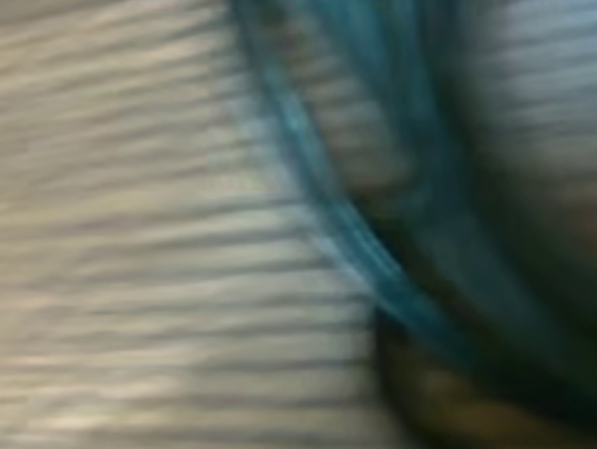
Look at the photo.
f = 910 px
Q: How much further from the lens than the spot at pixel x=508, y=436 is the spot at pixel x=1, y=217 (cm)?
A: Something like 2 centimeters.
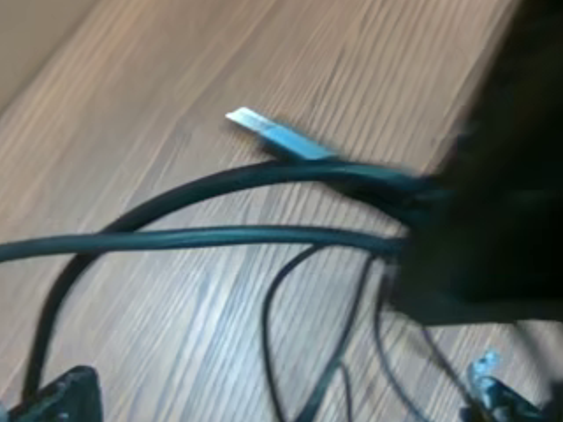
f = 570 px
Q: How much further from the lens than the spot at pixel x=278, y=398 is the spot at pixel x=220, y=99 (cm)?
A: Something like 10 centimeters.
